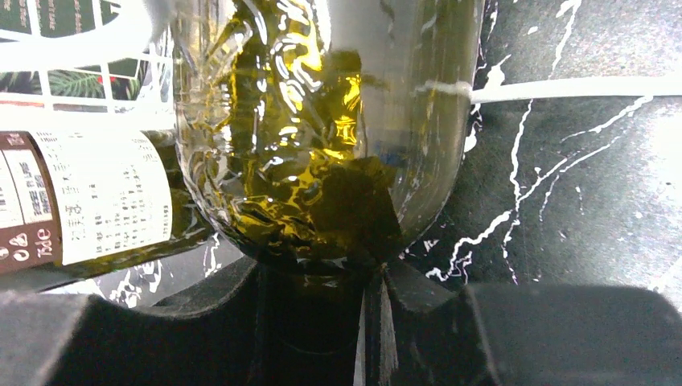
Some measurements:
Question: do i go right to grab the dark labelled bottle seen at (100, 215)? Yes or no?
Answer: no

